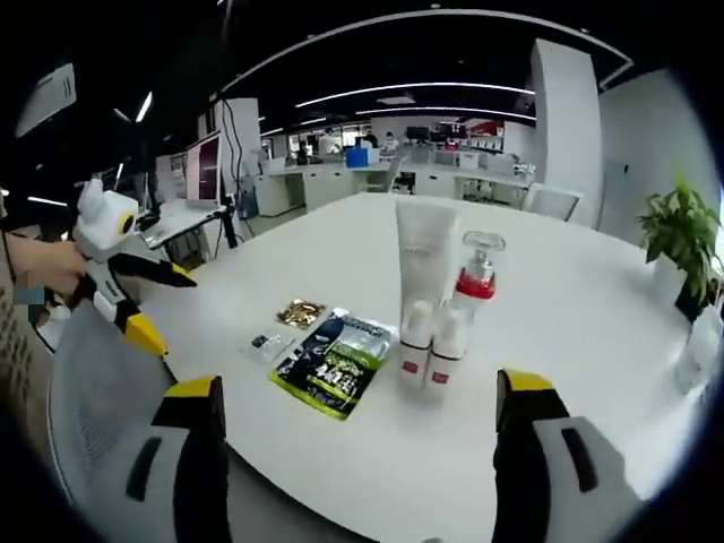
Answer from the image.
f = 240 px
Query: Can you tell me whether the point at (x=509, y=339) or the point at (x=466, y=115) is closer to the camera?
Result: point at (x=509, y=339)
Query: How far apart are the point at (x=356, y=335) and the point at (x=389, y=438) in real space, point to point? Give it in mm.
Result: 157
Query: does the point at (x=356, y=154) sit further than 1900 mm away from the lens
True or false?
Result: True
